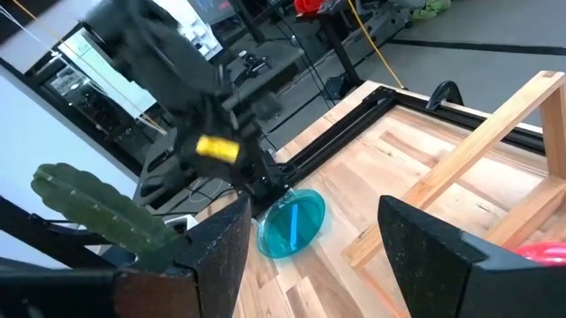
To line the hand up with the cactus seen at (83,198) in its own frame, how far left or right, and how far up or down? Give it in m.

To line the gripper up with the cactus seen at (83,198) in its own frame, it should move 0.304 m left and 0.139 m down.

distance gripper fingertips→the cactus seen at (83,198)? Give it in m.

The cactus seen at (83,198) lies roughly 0.426 m from the fingertips.

